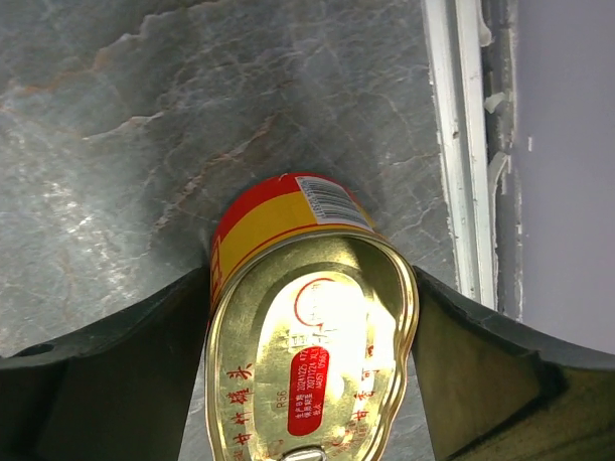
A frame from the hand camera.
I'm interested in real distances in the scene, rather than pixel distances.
The distance of point (x=148, y=165) from point (x=490, y=102) is about 17.5 cm.
Of point (x=81, y=347) and point (x=395, y=438), the lower depth value goes to point (x=81, y=347).
From the camera's viewpoint, the closer of point (x=458, y=40) and point (x=490, y=102) is point (x=458, y=40).
From where the picture was taken, point (x=597, y=210) is about 18.6 cm away.
By my estimate, point (x=123, y=266) is 14.1 cm from the camera.
From the lens, point (x=148, y=165) is about 12.5 cm away.
The real-world distance between point (x=123, y=266) and point (x=81, y=347) is approximately 6.9 cm.
